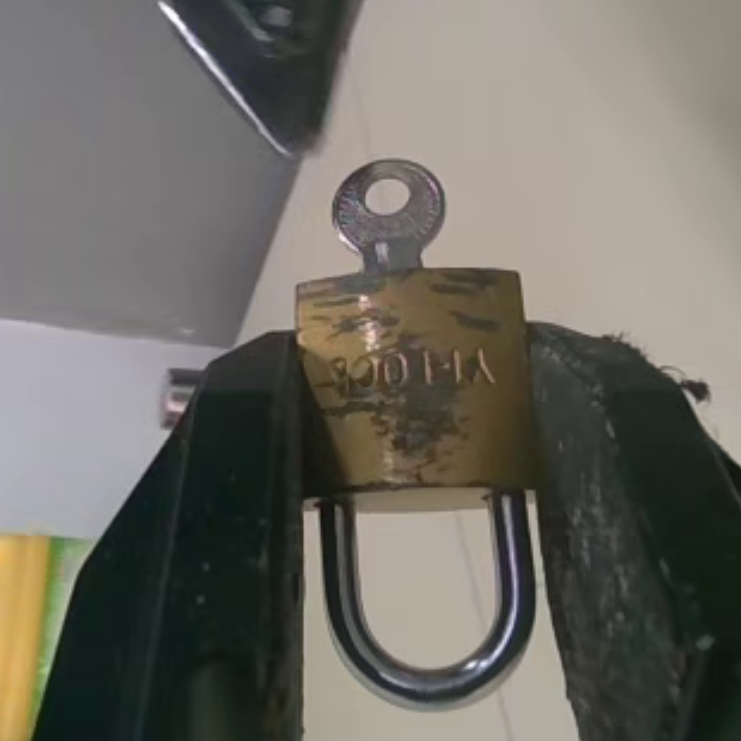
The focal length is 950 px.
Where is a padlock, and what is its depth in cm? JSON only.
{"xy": [414, 352], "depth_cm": 9.1}
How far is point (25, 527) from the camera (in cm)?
69.0
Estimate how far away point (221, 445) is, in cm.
7.5
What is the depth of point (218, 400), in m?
0.082
